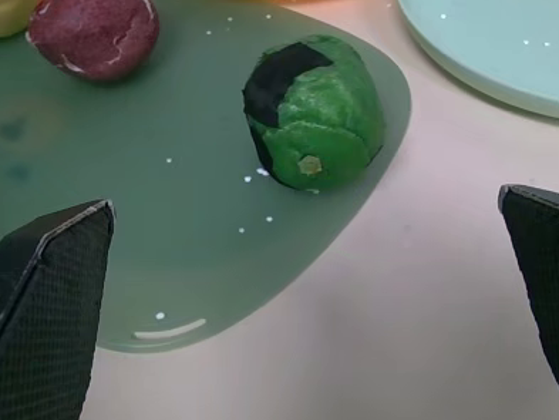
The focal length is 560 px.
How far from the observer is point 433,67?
0.277 meters

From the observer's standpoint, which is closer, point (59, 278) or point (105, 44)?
point (59, 278)

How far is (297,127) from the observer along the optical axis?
195 millimetres

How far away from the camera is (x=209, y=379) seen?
18.7cm

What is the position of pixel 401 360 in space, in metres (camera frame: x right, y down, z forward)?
(0.040, 0.049, 0.187)

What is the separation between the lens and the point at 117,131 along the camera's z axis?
0.853ft

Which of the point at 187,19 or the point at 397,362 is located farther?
the point at 187,19

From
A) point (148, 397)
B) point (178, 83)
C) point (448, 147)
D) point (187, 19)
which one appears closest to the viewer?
point (148, 397)

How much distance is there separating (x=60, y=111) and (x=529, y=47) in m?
0.234

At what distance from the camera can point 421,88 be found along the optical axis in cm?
26.7

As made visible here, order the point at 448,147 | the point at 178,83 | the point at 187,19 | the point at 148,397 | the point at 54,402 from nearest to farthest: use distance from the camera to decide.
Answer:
1. the point at 54,402
2. the point at 148,397
3. the point at 448,147
4. the point at 178,83
5. the point at 187,19

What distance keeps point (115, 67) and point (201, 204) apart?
0.283ft

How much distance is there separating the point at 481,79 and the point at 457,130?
2.6cm

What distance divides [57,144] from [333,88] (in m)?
0.139

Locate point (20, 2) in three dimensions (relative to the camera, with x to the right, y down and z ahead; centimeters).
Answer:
(-14.0, -11.2, 29.1)

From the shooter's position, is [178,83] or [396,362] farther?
[178,83]

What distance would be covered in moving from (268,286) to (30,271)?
14.0cm

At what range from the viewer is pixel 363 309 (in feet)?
0.653

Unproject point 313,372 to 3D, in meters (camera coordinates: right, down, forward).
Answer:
(0.011, 0.053, 0.187)

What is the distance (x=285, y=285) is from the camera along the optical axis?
205mm

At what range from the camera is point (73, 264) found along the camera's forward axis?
3.16 inches

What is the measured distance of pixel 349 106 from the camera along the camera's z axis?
193 millimetres

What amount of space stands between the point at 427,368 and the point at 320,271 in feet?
0.162
